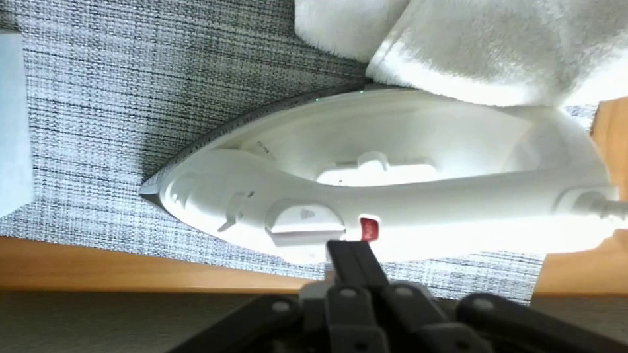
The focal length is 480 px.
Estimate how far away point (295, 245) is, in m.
0.206
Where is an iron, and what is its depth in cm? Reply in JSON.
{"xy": [464, 200], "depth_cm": 20.9}
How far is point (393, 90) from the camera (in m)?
0.284
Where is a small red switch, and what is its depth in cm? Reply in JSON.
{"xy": [369, 229], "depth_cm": 20.5}
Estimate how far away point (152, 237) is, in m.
0.339
